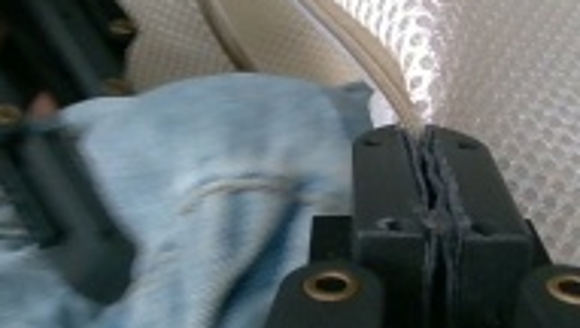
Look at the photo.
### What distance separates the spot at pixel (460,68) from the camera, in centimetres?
15.6 centimetres from the camera.

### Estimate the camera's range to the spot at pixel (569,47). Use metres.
That's 0.170 metres.

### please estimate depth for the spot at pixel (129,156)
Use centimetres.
About 16.5 centimetres.

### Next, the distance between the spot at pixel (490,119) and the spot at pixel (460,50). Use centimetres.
Looks like 1.9 centimetres.

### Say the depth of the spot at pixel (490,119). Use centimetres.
Approximately 15.3 centimetres.

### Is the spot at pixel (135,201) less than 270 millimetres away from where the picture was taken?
yes

